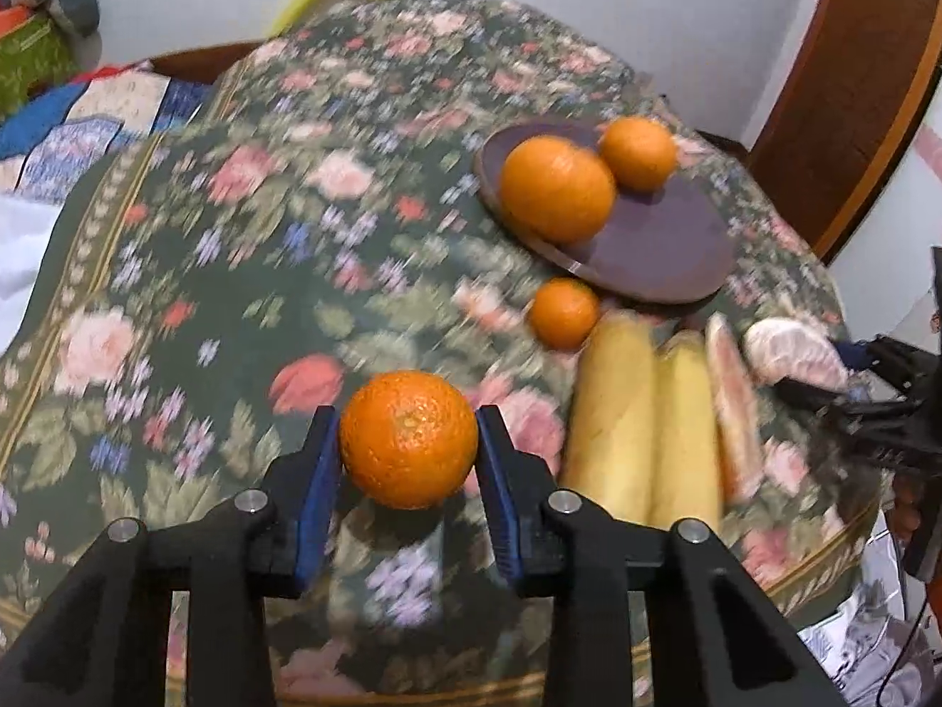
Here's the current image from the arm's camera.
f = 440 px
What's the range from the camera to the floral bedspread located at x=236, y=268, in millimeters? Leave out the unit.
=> 213
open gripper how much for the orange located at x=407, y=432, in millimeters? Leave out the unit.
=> 34
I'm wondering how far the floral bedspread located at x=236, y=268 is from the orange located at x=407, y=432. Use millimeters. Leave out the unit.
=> 154
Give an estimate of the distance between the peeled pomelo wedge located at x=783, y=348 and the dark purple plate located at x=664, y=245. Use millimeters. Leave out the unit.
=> 111
